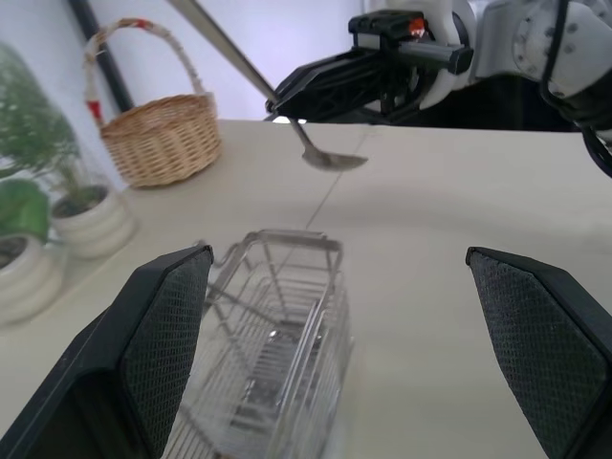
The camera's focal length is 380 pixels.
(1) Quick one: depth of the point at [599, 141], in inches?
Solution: roughly 10.9 in
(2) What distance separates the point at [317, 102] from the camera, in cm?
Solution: roughly 21.3 cm
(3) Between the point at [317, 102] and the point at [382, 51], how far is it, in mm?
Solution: roughly 51 mm
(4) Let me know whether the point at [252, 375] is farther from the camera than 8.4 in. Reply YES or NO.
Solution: YES
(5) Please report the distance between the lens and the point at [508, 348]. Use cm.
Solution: roughly 8.4 cm
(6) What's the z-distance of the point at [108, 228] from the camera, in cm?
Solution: roughly 54.0 cm
